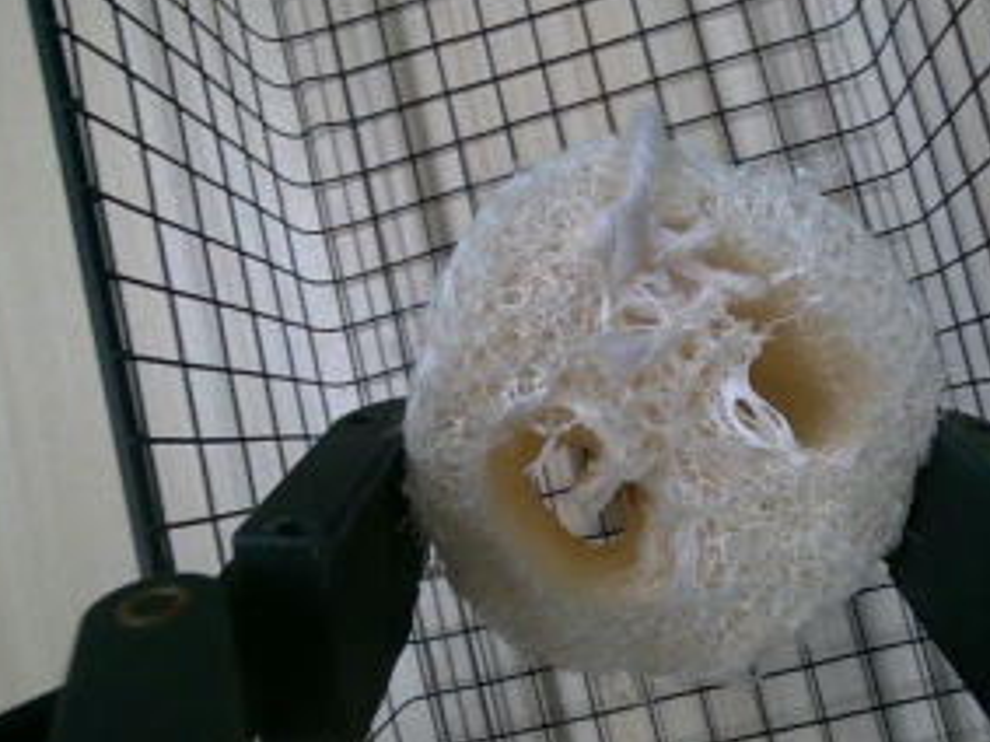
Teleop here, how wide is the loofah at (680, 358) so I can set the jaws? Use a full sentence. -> The breadth of the loofah at (680, 358) is about 0.050 m.
